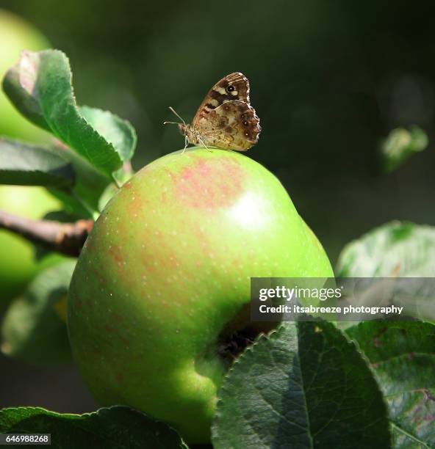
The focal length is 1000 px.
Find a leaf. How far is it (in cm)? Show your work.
Location: (300, 393)
Opposite edges: (220, 396), (380, 392)
Apparent size = sqrt((380 - 220)^2 + (396 - 392)^2) = 160 px
True size: about 4.3 cm
Distance = focal length * true size / apparent size = 1000 * 4.3 / 160 = 26.9 cm
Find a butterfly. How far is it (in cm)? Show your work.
Location: (223, 117)
Opposite edges: (183, 151), (248, 93)
Apparent size = sqrt((248 - 183)^2 + (151 - 93)^2) = 87 px
True size: about 3.1 cm
Distance = focal length * true size / apparent size = 1000 * 3.1 / 87 = 35.6 cm
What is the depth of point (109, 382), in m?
0.294
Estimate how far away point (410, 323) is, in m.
0.304
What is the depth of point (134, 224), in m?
0.295
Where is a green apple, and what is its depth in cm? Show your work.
Location: (180, 280)
Opposite edges: (112, 403), (250, 159)
Apparent size = sqrt((250 - 112)^2 + (403 - 159)^2) = 280 px
True size: about 8.2 cm
Distance = focal length * true size / apparent size = 1000 * 8.2 / 280 = 29.3 cm
